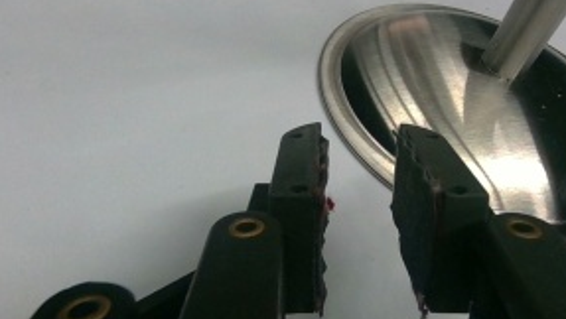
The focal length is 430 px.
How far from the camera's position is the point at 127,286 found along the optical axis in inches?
4.59

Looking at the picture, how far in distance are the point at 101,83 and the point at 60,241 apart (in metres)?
0.065

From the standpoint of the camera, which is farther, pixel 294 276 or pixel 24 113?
pixel 24 113

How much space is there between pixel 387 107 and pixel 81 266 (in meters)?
0.118

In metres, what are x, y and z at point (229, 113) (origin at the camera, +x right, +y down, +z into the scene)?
(-0.019, -0.017, 0.161)

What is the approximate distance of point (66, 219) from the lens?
12.7 centimetres

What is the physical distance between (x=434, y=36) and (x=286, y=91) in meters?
0.086

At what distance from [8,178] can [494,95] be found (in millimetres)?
178

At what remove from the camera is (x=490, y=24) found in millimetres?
219

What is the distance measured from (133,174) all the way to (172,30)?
0.079 m

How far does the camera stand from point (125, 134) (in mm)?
149

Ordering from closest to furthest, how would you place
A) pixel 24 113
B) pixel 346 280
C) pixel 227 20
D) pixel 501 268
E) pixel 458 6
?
1. pixel 501 268
2. pixel 346 280
3. pixel 24 113
4. pixel 227 20
5. pixel 458 6

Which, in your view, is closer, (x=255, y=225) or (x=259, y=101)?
(x=255, y=225)

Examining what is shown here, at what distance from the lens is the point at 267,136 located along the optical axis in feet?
0.511

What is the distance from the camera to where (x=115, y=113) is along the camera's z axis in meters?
0.155

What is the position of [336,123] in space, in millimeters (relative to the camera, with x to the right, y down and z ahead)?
(20, -14, 160)

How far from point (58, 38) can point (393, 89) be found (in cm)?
13.7

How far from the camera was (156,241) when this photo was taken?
0.412 feet

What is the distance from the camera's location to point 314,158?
8.8cm

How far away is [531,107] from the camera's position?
0.173m

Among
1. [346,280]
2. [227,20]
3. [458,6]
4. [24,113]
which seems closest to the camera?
[346,280]

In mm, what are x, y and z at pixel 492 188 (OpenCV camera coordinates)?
(75, 10, 148)
